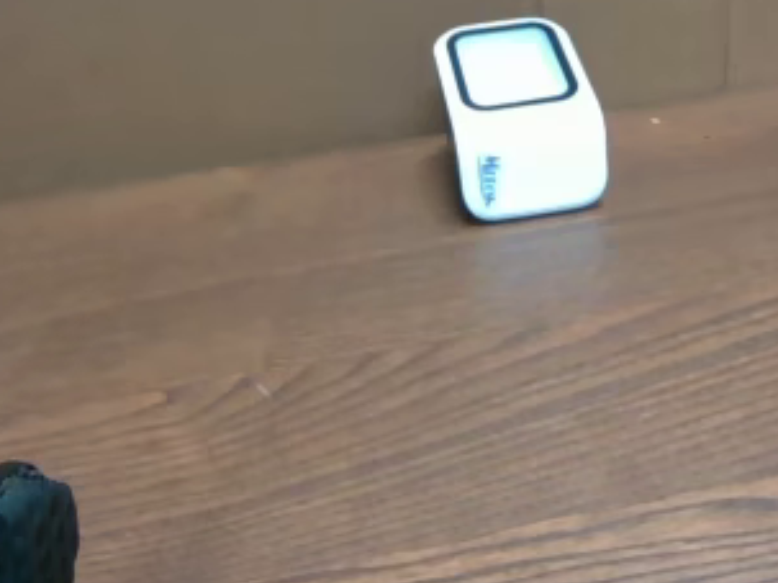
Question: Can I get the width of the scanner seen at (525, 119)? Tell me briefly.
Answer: The real-world width of the scanner seen at (525, 119) is close to 0.091 m.

